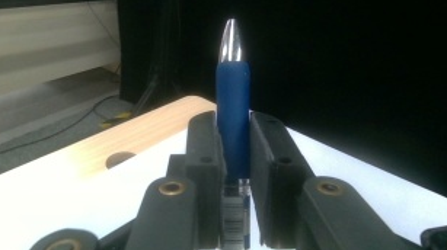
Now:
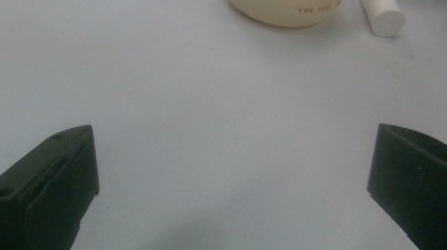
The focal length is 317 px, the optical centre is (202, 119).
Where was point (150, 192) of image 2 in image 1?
out of view
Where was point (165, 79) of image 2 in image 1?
out of view
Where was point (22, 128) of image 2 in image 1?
out of view
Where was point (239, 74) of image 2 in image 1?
out of view
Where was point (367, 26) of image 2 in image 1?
out of view
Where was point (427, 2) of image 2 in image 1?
out of view
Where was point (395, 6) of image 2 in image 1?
out of view
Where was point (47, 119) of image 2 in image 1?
out of view
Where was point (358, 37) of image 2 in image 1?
out of view
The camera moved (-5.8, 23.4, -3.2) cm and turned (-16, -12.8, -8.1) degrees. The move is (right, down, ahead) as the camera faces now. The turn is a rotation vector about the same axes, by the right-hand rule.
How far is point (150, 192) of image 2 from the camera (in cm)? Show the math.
Same point in image 1: out of view, so can't triangulate
Depth ≈ 15.6 cm
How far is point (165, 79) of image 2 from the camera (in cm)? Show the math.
Same point in image 1: out of view, so can't triangulate
Depth ≈ 21.2 cm
